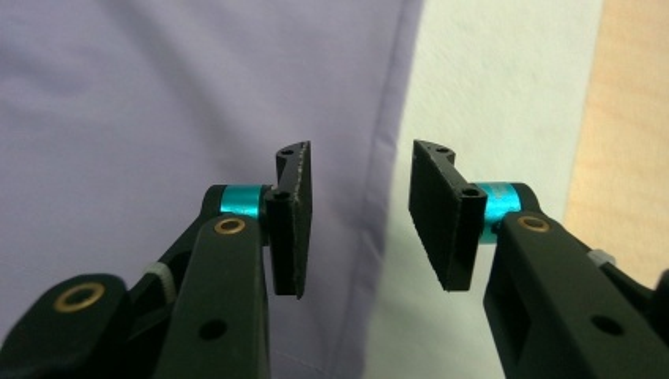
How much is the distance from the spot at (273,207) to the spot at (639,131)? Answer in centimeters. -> 15.7 cm
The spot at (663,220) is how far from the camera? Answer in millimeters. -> 131 mm
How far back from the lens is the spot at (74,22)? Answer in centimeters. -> 17.1 cm
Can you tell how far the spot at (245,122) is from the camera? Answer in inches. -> 5.5 in
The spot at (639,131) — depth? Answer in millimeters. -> 142 mm
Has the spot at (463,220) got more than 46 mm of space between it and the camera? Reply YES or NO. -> YES
